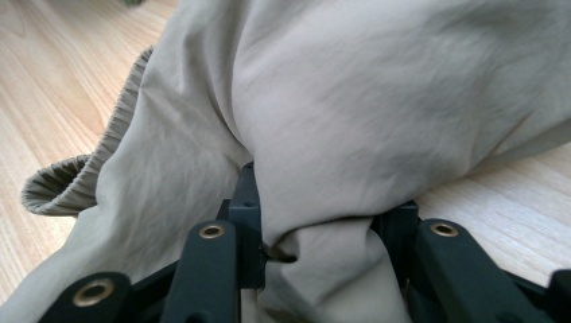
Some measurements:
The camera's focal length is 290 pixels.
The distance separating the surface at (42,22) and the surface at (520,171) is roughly 34 centimeters.
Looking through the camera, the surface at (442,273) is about 6 centimeters away.
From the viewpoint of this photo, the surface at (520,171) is 12 centimeters away.
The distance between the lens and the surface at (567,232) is 11 centimeters.
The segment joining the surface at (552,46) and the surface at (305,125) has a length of 6 centimeters.
